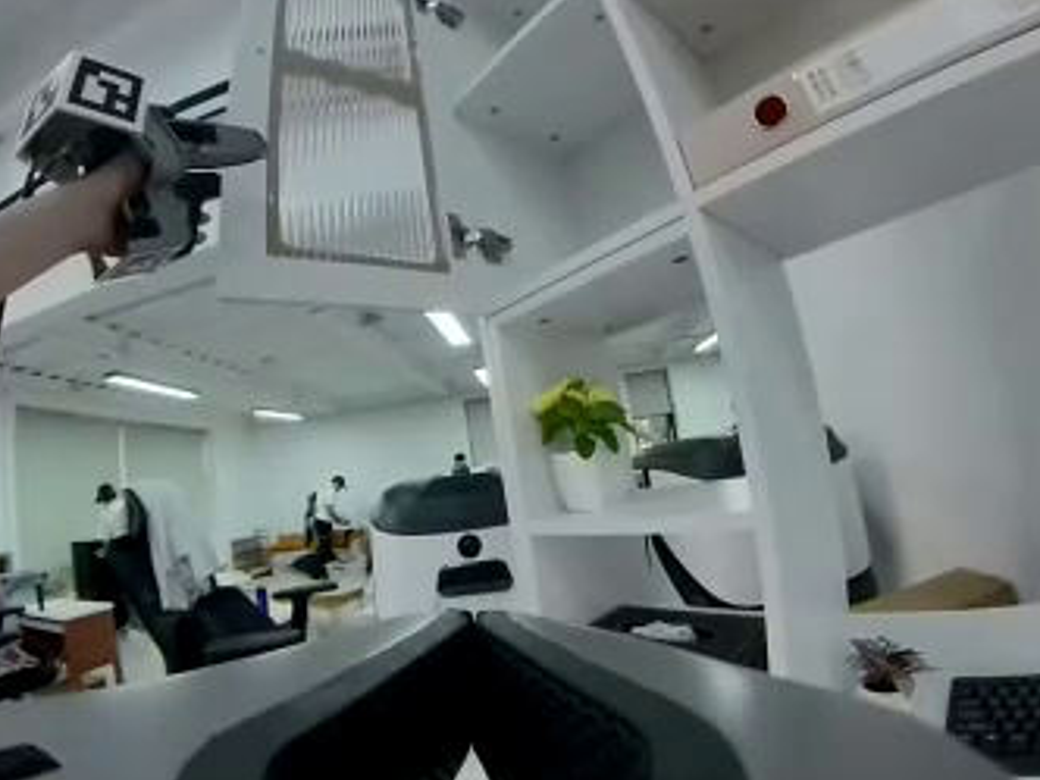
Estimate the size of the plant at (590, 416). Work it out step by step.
Real span ≈ 9.7 cm
Opposite edges: (540, 427), (623, 409)
Apparent span = √((623 - 540)² + (427 - 409)²) = 85 px
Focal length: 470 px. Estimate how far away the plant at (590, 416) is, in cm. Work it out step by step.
Distance = focal length · real span / apparent span = 470 · 9.7 / 85 = 53.6 cm
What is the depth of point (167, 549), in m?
1.21
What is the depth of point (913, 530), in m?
0.89
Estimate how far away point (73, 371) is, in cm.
384.3
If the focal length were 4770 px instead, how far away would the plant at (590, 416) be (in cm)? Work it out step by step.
Distance = focal length · real span / apparent span = 4770 · 9.7 / 85 = 544.3 cm
